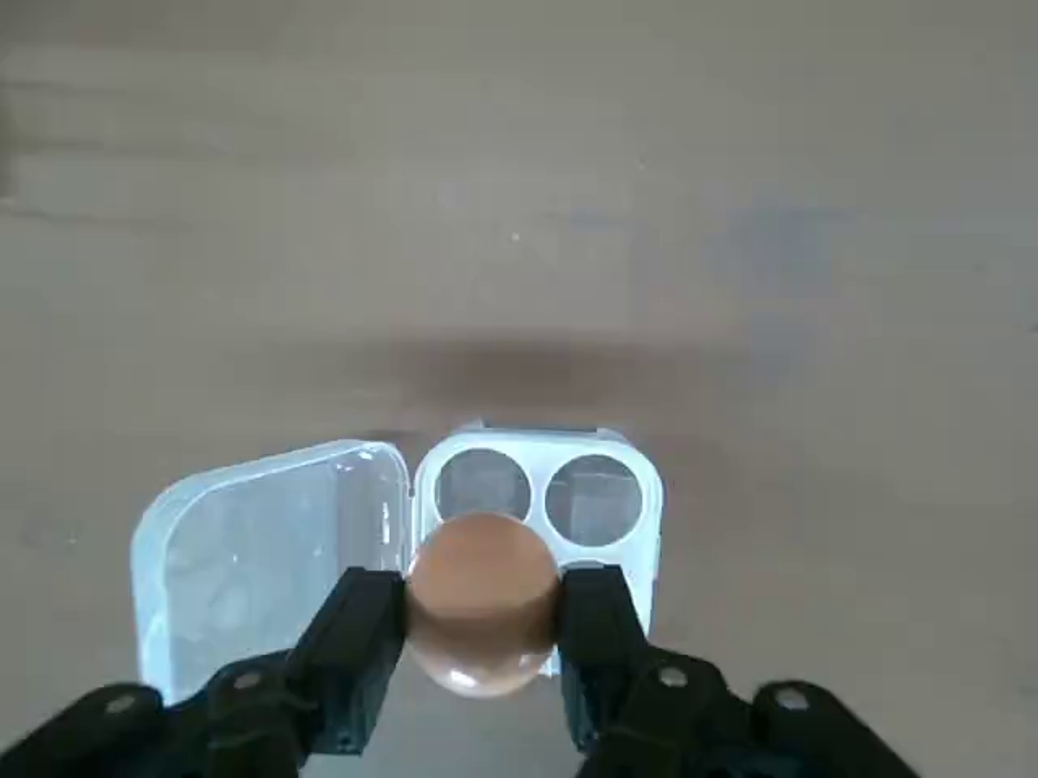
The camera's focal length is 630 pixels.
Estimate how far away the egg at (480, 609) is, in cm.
12.7
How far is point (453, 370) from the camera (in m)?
0.285
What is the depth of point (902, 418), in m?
0.287
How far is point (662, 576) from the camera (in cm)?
30.1
